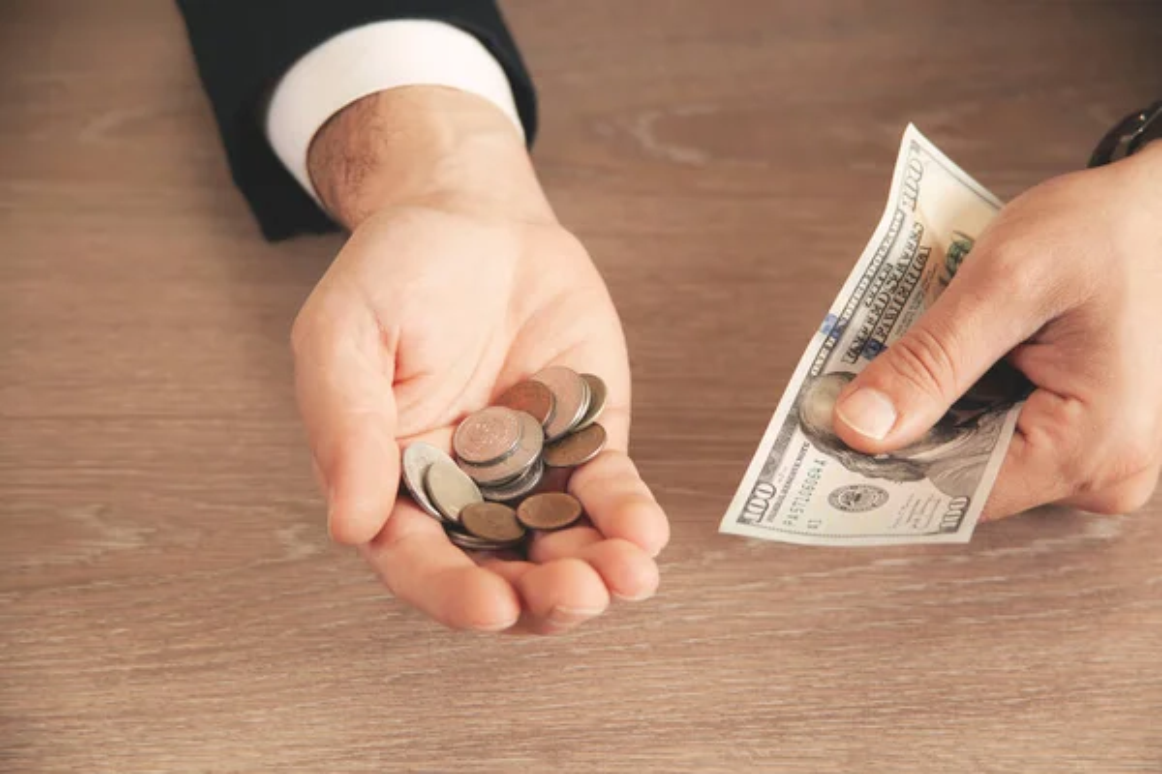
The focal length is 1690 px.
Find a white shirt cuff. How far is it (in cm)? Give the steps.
Position in the image: (374, 74)
Endpoints: (268, 111), (487, 49)
Size in pixels = sqrt((487 - 268)**2 + (111 - 49)**2) = 228 px
True size ~ 7.3 cm
Depth = focal length * true size / size in pixels = 1690 * 7.3 / 228 = 54.1 cm
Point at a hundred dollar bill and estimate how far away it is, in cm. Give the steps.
Position in the image: (843, 347)
Endpoints: (839, 544), (947, 161)
Size in pixels = sqrt((947 - 839)**2 + (544 - 161)**2) = 398 px
True size ~ 10.8 cm
Depth = focal length * true size / size in pixels = 1690 * 10.8 / 398 = 45.9 cm
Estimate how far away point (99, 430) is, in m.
0.482
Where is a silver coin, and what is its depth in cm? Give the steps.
Position in the image: (512, 459)
Endpoints: (477, 482), (543, 432)
Size in pixels = sqrt((543 - 477)**2 + (482 - 432)**2) = 83 px
True size ~ 2.1 cm
Depth = focal length * true size / size in pixels = 1690 * 2.1 / 83 = 42.8 cm
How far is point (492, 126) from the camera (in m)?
0.530
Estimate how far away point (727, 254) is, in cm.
53.5
